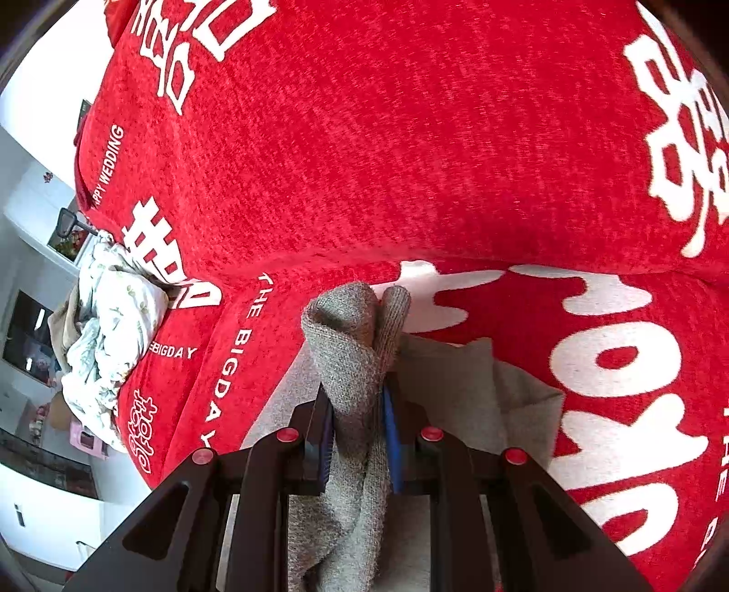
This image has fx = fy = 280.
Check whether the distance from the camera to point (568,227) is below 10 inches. yes
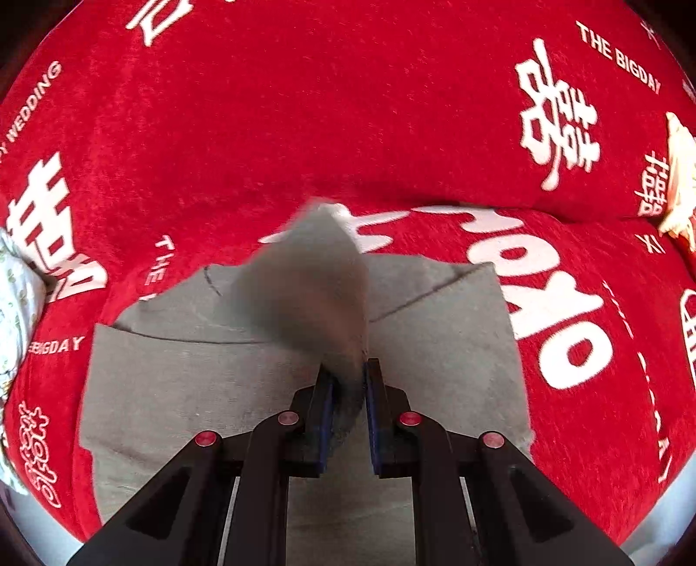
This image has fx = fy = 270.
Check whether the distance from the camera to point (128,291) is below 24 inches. yes
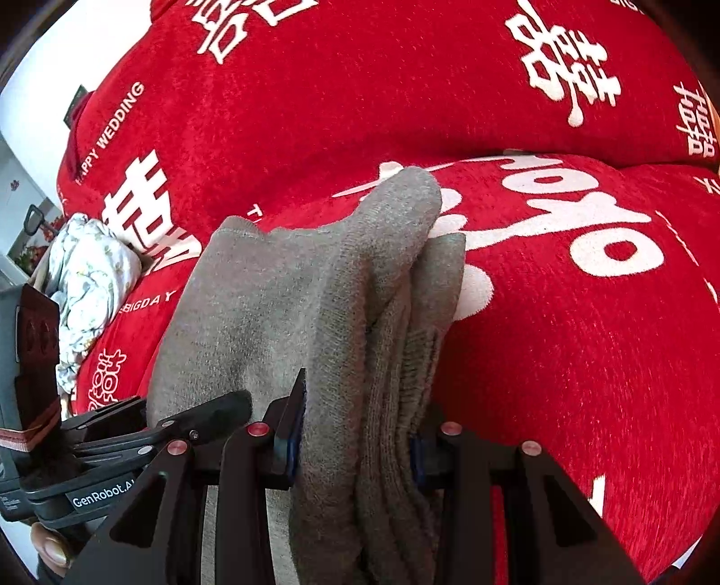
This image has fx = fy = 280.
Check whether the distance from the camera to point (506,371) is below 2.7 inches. no
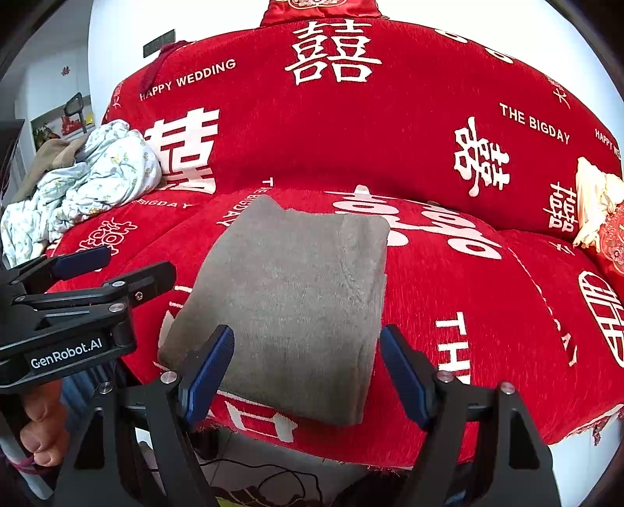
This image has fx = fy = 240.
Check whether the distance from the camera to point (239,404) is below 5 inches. no
